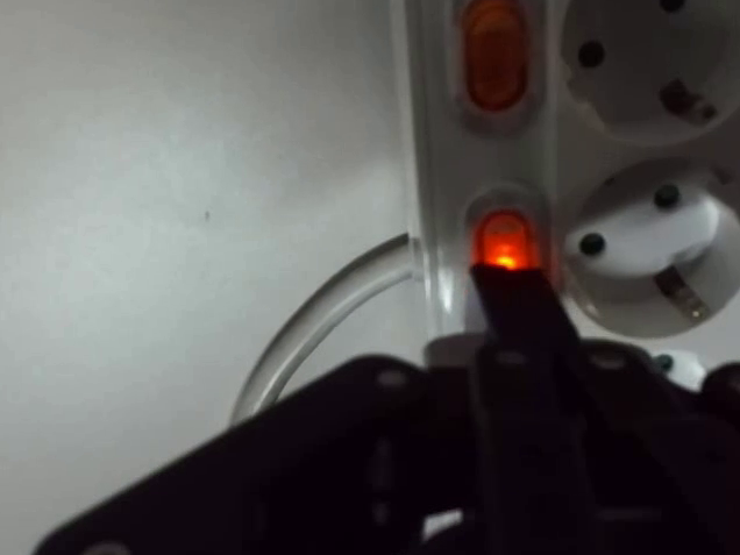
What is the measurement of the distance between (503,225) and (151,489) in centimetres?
9.5

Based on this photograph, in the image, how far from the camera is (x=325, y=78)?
200 millimetres

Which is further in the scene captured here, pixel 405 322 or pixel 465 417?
pixel 405 322

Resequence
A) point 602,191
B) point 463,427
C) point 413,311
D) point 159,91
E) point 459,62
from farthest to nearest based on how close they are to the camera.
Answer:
point 413,311
point 159,91
point 602,191
point 459,62
point 463,427

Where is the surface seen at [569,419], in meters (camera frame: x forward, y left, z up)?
(0.108, -0.025, -0.018)

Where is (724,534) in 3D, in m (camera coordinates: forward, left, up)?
(0.087, -0.035, -0.025)

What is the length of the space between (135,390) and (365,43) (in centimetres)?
11.4

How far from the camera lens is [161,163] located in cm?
20.7

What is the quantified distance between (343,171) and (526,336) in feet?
0.284

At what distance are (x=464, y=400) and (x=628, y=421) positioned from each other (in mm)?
25

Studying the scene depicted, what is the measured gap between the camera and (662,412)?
11.2 cm

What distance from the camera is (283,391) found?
238 mm

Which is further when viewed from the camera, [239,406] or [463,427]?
[239,406]

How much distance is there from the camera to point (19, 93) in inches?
7.78

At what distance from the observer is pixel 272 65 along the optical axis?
198mm

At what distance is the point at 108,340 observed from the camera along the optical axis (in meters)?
0.228

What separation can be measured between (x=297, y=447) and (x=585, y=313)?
92mm

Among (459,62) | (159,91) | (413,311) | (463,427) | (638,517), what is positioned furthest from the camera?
(413,311)

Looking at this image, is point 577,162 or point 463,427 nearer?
point 463,427

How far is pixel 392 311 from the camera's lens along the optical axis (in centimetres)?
22.7

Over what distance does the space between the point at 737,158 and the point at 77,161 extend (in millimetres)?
149

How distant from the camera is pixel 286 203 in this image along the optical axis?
0.702ft

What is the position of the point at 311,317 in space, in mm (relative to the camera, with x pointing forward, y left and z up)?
(226, 16, -10)
